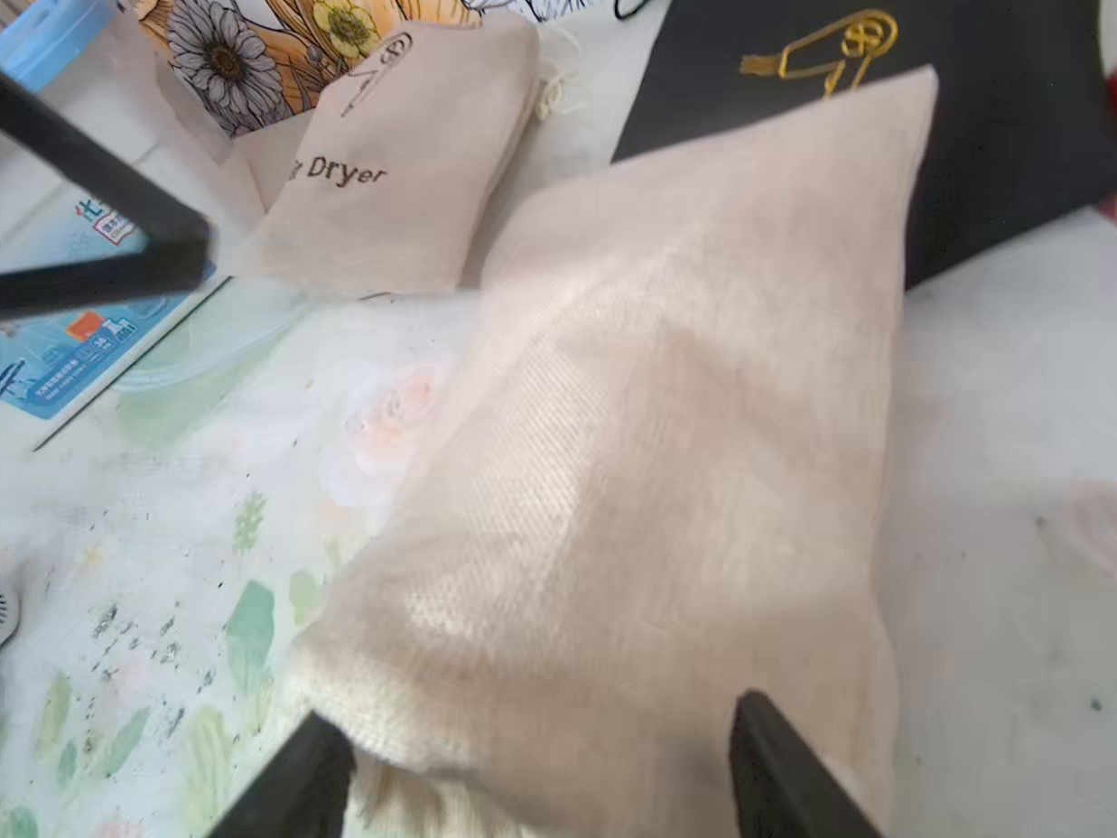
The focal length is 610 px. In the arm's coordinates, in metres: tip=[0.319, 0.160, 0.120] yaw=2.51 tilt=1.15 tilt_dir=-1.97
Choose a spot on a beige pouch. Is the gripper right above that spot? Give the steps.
Beige pouch: pixel (414, 125)
Spot straight below the gripper: (716, 784)
Gap right in the picture: about -0.106 m
Gap up in the picture: about 0.295 m
Picture right, in the arm's axes = (cos(yaw), sin(yaw)) = (cos(2.51), sin(2.51)) = (-0.807, 0.590)
Picture up, in the arm's axes = (-sin(yaw), cos(yaw)) = (-0.590, -0.807)
Move = gap right * picture right + gap up * picture up = -0.106 * (-0.807, 0.590) + 0.295 * (-0.590, -0.807) = (-0.089, -0.301) m
Goal = tip + move = (0.319, 0.160) + (-0.089, -0.301) = (0.230, -0.141) m
Length of the move = sqrt((-0.089)^2 + (-0.301)^2) = 0.314 m
Lined up (within 0.02 m)? 0.314 >= 0.02, so no
